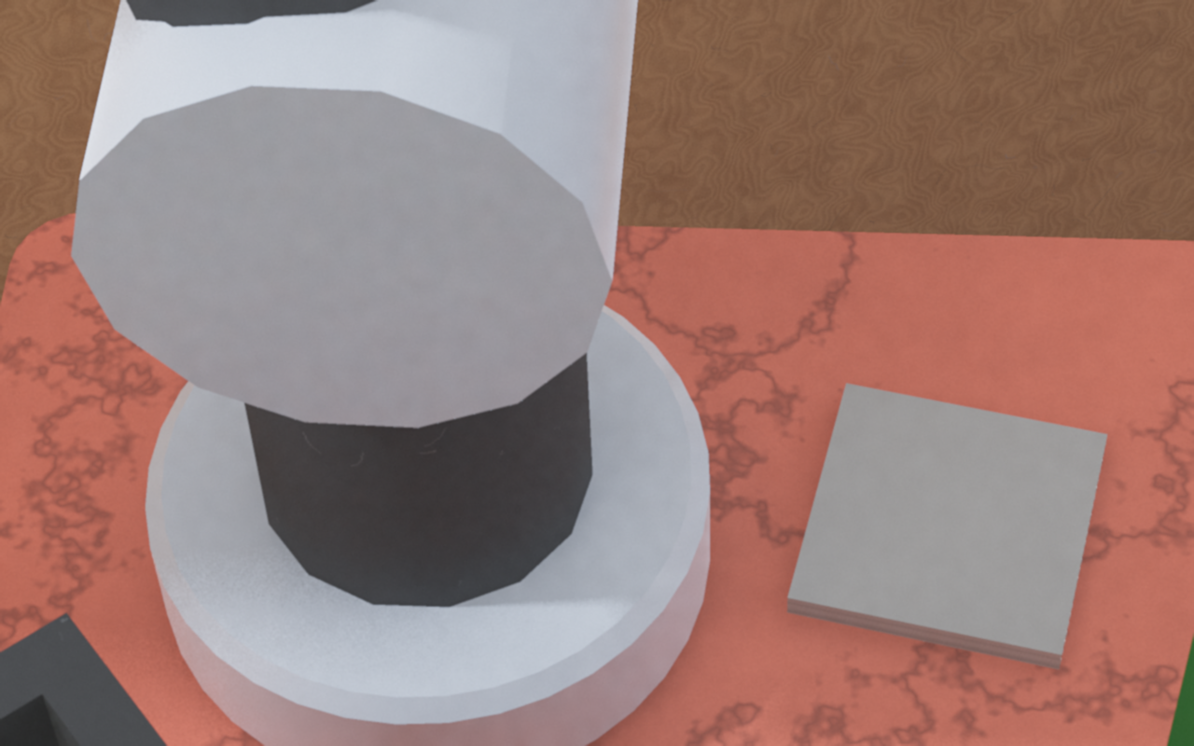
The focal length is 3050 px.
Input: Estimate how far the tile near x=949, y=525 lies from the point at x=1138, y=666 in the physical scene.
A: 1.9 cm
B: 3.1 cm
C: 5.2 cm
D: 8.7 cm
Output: C: 5.2 cm
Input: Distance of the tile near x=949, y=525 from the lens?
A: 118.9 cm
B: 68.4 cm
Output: B: 68.4 cm
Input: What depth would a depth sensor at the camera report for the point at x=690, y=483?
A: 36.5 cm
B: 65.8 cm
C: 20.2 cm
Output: B: 65.8 cm
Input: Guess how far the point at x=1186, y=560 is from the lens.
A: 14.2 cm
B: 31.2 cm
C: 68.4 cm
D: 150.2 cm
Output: C: 68.4 cm
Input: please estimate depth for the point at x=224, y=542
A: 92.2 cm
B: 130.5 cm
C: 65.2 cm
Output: C: 65.2 cm
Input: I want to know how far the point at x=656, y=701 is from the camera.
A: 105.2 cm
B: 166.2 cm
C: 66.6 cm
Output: C: 66.6 cm
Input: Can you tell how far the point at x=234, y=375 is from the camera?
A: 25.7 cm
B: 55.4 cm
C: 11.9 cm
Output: B: 55.4 cm
